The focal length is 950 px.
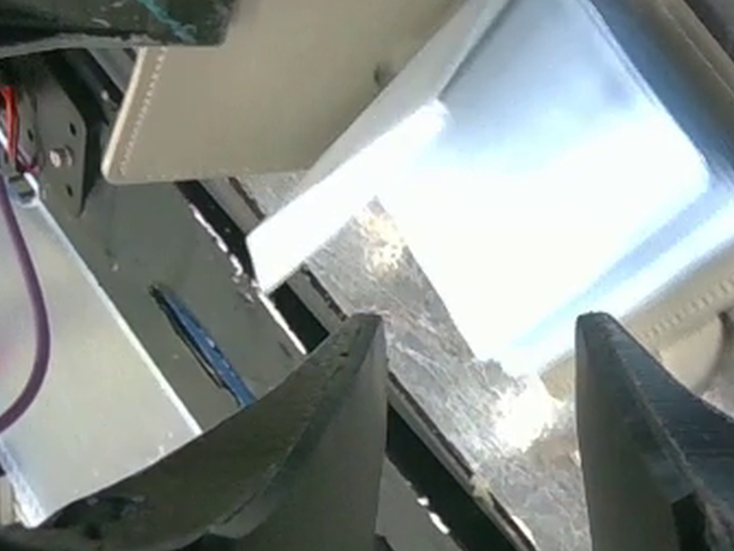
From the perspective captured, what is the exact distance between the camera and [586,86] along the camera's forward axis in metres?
0.184

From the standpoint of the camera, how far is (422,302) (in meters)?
0.294

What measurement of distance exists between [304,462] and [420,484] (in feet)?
0.839

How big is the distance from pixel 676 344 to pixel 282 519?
156mm

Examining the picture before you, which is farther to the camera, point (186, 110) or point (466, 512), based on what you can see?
point (466, 512)

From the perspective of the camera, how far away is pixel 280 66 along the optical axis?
0.659 feet

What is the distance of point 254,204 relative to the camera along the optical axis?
1.180ft

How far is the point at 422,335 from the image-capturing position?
300mm

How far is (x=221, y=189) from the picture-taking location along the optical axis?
1.228 feet

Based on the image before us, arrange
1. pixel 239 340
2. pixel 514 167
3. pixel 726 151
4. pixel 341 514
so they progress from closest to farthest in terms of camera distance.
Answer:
pixel 341 514 → pixel 726 151 → pixel 514 167 → pixel 239 340

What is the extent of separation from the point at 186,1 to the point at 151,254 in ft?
0.906

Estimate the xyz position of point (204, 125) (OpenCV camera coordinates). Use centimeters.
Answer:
(-3.5, -3.3, 21.4)

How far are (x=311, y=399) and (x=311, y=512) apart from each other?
2.2cm

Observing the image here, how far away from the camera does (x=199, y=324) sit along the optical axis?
425 mm

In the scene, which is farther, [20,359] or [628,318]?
[20,359]

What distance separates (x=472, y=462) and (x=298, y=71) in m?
0.152

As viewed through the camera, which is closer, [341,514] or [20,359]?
[341,514]

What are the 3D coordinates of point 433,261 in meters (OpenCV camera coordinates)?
(0.017, -0.004, 0.230)

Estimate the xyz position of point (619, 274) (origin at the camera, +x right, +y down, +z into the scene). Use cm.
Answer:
(5.4, 0.0, 19.7)

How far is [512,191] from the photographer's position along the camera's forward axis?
206mm

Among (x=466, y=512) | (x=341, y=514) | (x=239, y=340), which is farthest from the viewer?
(x=239, y=340)

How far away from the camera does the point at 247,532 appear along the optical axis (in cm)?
6.8
